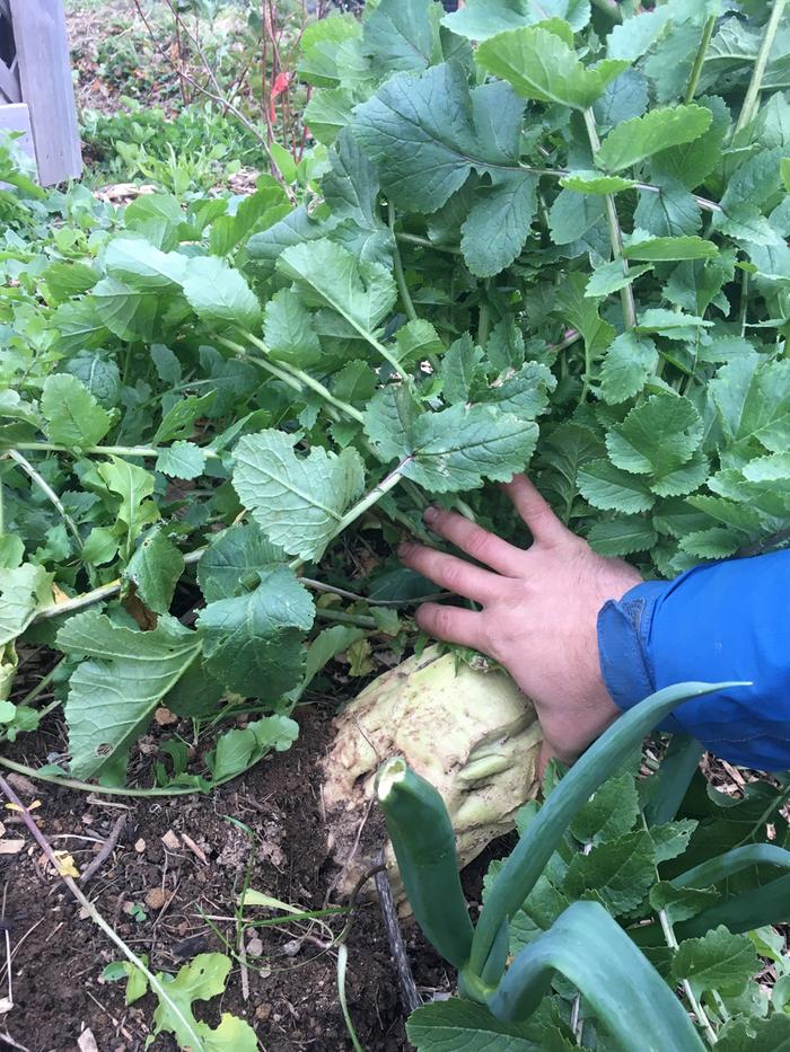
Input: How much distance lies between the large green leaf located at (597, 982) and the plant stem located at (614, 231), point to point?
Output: about 54.4 cm
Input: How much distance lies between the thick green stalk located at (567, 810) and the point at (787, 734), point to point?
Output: about 22.7 cm
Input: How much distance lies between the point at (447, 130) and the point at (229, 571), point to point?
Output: about 38.4 cm
